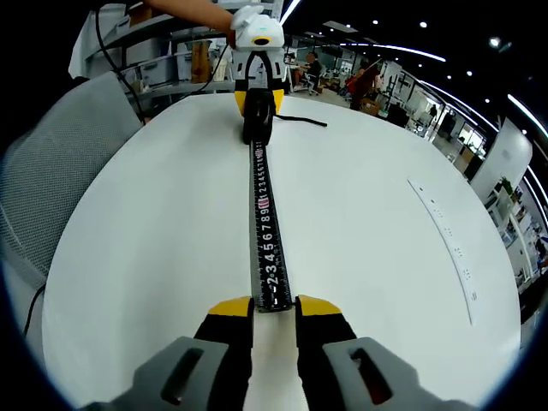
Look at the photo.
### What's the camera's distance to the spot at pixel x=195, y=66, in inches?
28.8 in.

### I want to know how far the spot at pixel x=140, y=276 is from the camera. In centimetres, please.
11.8 cm.

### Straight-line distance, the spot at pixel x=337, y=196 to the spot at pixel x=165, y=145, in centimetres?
28.4 cm.

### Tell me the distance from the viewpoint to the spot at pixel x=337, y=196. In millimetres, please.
218 mm.

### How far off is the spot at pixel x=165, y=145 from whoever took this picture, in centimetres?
25.3 cm.

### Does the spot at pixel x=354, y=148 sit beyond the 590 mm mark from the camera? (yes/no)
No.

